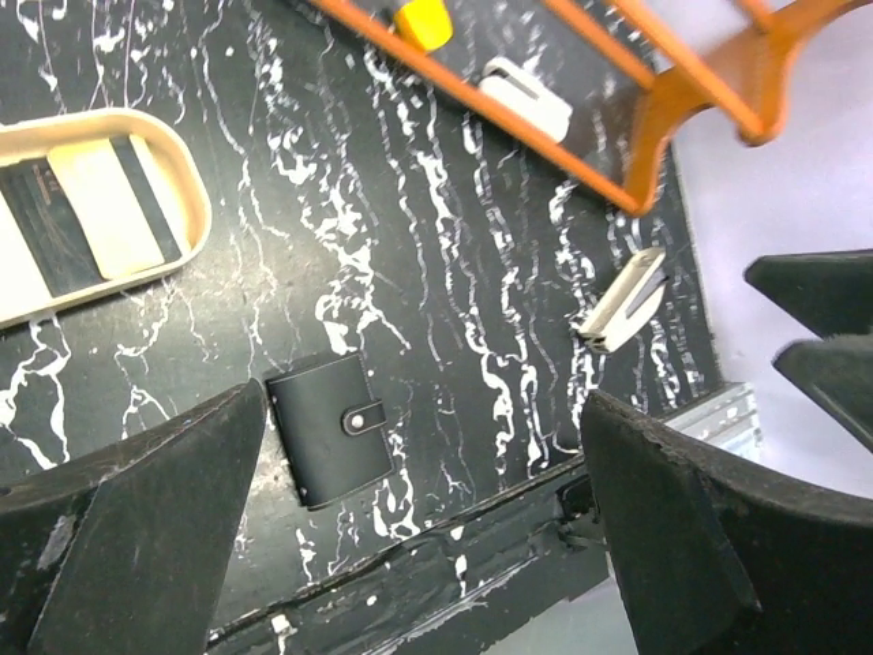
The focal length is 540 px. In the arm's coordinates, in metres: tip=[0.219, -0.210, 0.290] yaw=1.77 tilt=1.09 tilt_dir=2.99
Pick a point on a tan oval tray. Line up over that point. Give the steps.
Tan oval tray: at (198, 205)
Where the gripper would land: (214, 393)
Error right in the image ≈ -0.023 m
Error up in the image ≈ 0.125 m
Image right, in the arm's axes = (cos(yaw), sin(yaw)) = (cos(1.77), sin(1.77)) = (-0.198, 0.980)
Image up, in the arm's axes = (-sin(yaw), cos(yaw)) = (-0.980, -0.198)
Move = error right * image right + error up * image up = -0.023 * (-0.198, 0.980) + 0.125 * (-0.980, -0.198) = (-0.118, -0.047) m
New position = tip + move = (0.219, -0.210) + (-0.118, -0.047) = (0.101, -0.257) m
Length of the move = sqrt((-0.118)^2 + (-0.047)^2) = 0.127 m
Already lined up (within 0.02 m)? 0.127 >= 0.02, so no
